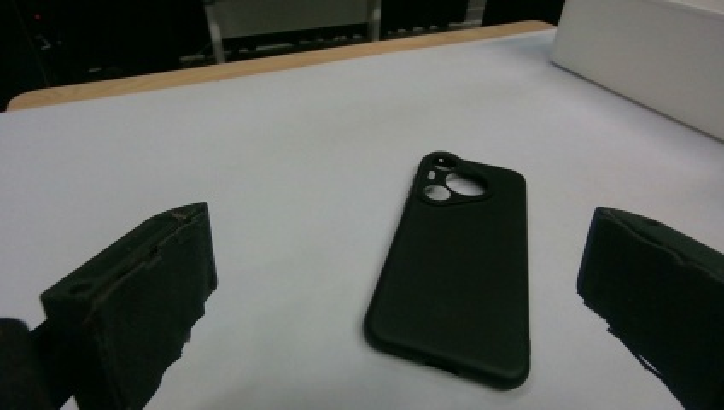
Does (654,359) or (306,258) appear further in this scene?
(306,258)

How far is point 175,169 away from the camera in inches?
10.56

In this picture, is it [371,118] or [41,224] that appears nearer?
[41,224]

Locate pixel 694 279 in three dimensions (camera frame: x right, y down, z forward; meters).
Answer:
(0.059, 0.013, 0.065)

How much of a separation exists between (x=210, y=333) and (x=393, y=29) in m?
2.527

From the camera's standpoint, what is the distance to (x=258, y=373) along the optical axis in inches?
6.42

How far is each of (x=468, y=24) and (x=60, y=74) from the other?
7.923 feet

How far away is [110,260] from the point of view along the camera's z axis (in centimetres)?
6.3

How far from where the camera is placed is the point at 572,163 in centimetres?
30.1

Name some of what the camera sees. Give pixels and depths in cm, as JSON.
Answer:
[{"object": "case", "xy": [455, 274], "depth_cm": 19.8}]

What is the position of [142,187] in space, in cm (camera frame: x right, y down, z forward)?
(-15.0, -1.2, 25.2)

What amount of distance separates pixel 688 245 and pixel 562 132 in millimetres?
302

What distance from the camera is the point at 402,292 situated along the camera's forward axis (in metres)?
0.187

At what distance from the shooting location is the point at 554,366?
17.2cm

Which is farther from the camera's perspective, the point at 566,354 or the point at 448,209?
the point at 448,209

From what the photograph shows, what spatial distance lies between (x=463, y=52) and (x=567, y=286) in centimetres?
37.0

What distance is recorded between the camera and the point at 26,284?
0.190 meters

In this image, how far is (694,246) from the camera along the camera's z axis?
0.070m
